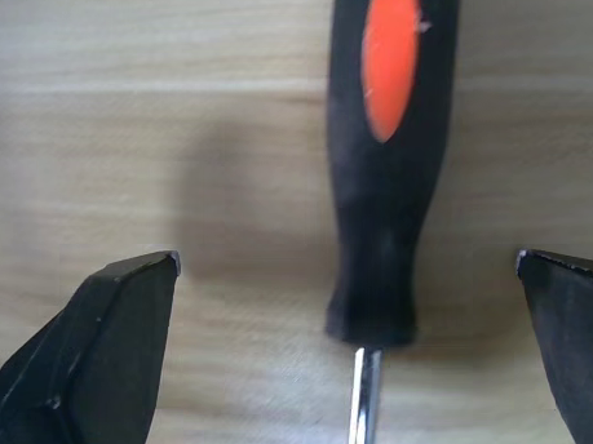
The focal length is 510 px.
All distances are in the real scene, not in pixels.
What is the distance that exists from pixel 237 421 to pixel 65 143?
3.11 inches

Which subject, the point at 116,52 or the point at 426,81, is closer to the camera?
the point at 426,81

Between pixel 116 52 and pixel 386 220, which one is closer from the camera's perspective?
pixel 386 220

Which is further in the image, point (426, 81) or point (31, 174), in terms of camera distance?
point (31, 174)

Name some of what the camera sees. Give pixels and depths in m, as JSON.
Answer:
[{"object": "screwdriver", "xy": [392, 133], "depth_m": 0.092}]

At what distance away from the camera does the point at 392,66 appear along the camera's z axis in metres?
0.091

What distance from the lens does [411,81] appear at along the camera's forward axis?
0.091 metres

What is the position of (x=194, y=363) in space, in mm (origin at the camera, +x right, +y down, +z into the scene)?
(-24, 33, 119)

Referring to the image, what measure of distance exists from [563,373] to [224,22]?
10.1 centimetres

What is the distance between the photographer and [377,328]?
0.318 feet

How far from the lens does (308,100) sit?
0.114m

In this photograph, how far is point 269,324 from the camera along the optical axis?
4.53 inches

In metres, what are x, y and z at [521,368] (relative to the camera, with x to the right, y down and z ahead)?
(0.046, 0.030, 0.103)

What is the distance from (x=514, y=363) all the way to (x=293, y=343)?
47mm

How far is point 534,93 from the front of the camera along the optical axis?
0.338ft

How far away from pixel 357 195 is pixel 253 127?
3.3cm

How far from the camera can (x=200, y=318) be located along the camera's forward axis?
0.388 ft

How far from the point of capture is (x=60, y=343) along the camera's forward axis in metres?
0.068
